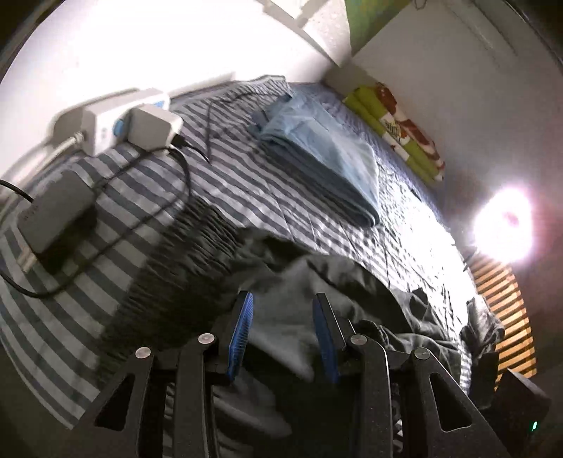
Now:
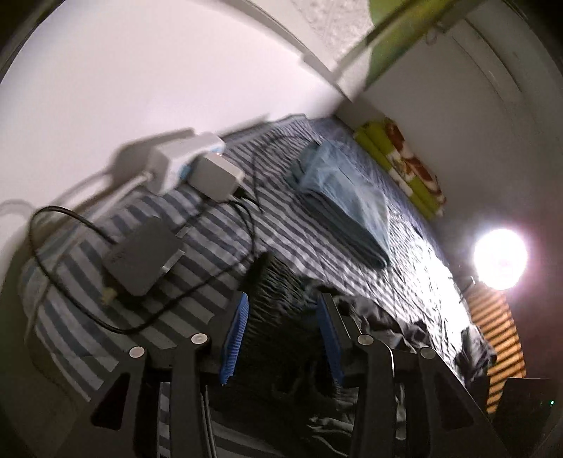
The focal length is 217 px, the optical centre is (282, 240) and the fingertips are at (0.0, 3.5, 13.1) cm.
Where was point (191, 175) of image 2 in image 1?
[129, 132]
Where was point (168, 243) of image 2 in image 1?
[78, 195]
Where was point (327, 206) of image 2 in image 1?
[295, 154]
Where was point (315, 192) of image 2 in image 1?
[278, 138]
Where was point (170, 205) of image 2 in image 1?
[102, 163]
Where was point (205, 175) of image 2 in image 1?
[140, 128]
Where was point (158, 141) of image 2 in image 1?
[93, 102]
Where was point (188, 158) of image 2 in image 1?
[122, 112]
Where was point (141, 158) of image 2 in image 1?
[79, 123]
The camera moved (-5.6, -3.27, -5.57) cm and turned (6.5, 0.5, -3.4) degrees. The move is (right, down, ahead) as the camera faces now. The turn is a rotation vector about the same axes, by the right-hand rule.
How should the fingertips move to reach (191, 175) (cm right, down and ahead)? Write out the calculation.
Same point in image 1: (129, 132)
Lens distortion: too large to triangulate
Depth ≈ 24.4 cm
Right of the camera ≈ -11.2 cm
Down from the camera ≈ -7.9 cm
Offset = (right, down, depth) - fingertips = (-11.2, -7.9, 24.4) - (0.0, 3.5, 13.1) = (-11.2, -11.4, 11.3) cm
Would the fingertips close on that exact spot? no
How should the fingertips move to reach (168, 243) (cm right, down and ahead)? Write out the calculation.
Same point in image 1: (78, 195)
Lens distortion: too large to triangulate
Depth ≈ 16.1 cm
Right of the camera ≈ -9.3 cm
Down from the camera ≈ 0.3 cm
Offset = (right, down, depth) - fingertips = (-9.3, 0.3, 16.1) - (0.0, 3.5, 13.1) = (-9.3, -3.2, 3.0) cm
Would the fingertips close on that exact spot? no
